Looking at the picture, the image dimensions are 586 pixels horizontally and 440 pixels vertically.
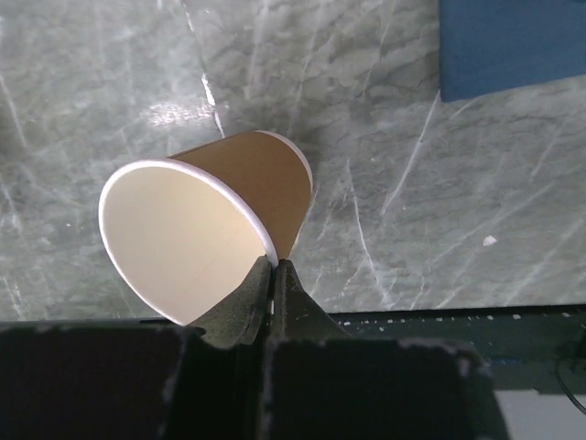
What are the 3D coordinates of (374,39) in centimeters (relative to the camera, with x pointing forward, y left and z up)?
(18.7, -4.3, 9.6)

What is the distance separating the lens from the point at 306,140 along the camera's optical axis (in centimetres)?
22.5

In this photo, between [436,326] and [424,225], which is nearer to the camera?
[424,225]

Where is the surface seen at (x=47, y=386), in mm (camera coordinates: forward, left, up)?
(30, 21, -14)

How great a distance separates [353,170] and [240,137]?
8.0cm

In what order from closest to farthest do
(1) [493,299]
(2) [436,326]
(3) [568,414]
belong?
(1) [493,299]
(2) [436,326]
(3) [568,414]

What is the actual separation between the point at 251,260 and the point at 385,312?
0.551 feet

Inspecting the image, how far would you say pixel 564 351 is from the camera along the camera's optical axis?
1.036ft

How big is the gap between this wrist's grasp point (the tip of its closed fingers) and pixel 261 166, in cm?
4.6

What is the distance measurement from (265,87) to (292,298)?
14.8cm

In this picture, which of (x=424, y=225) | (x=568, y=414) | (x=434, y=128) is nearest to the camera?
(x=434, y=128)

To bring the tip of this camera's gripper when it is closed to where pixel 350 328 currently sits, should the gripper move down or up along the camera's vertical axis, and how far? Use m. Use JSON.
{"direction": "down", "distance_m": 0.080}

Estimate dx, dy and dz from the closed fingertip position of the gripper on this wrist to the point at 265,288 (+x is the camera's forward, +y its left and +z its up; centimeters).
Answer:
(-4.2, 0.2, -0.2)

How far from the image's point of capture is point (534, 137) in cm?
20.9

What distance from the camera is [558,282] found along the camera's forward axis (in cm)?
27.4

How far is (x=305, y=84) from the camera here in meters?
0.204

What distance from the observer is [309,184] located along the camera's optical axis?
8.43 inches

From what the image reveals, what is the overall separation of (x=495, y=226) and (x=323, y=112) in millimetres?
146

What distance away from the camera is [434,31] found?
7.15 inches

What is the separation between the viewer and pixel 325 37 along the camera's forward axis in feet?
0.618

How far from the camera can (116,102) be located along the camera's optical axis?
0.222 meters

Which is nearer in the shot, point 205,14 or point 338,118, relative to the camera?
point 205,14

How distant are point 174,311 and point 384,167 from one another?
152 millimetres

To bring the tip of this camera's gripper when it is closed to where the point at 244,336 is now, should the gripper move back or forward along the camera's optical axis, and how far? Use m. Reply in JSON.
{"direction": "back", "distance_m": 0.078}

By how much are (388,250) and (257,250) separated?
0.383 feet

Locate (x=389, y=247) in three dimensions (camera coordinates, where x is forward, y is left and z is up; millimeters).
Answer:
(270, -74, -19)

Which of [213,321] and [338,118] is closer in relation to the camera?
[213,321]
